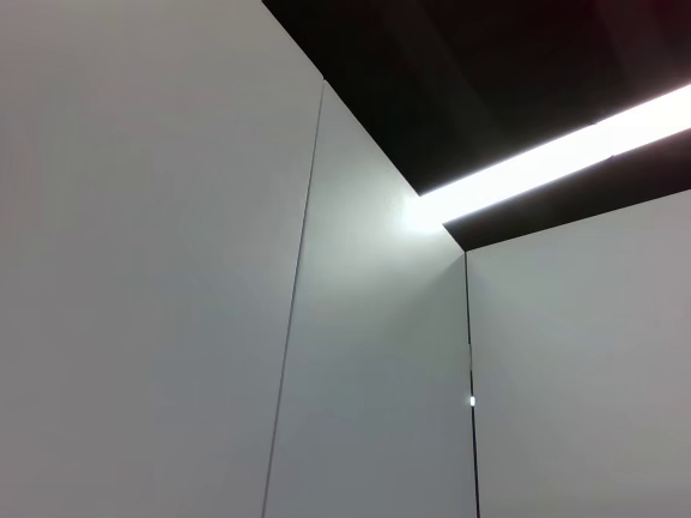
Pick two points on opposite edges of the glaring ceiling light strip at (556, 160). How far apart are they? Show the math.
True span ≈ 14.9 cm
Endpoints: (550, 143), (563, 177)
Apparent span = √((563 - 550)² + (177 - 143)²) = 36 px
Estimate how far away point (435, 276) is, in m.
1.065
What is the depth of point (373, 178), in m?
0.962
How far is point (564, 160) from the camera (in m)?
2.782
